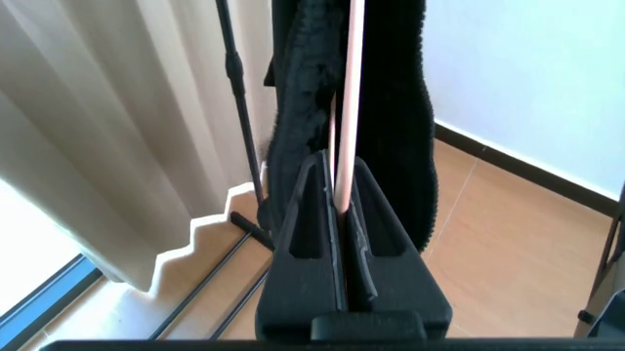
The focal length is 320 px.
### Which is the closer of the two, point (x=202, y=257) or point (x=210, y=119)?
point (x=210, y=119)

### For this image, determine the depth of point (x=594, y=158). Use cm. No need to be exact.
125 centimetres

### Estimate how far from the lens point (x=461, y=276) is. Use cm. No need to be exact.
119 centimetres

### Based on this photo, what's the distance between point (x=594, y=158) and point (x=461, y=276) in cm? No need to be exact.
72 centimetres

### Not the pixel distance, the real one: how far is point (x=550, y=161) from point (x=202, y=257) in cm? No need to be exact.
155 centimetres

### Report the depth value at point (x=23, y=216). Use cm. No need to be exact.
90 centimetres

### Say the depth of point (x=550, y=161). Use cm. No need to be exact.
137 centimetres

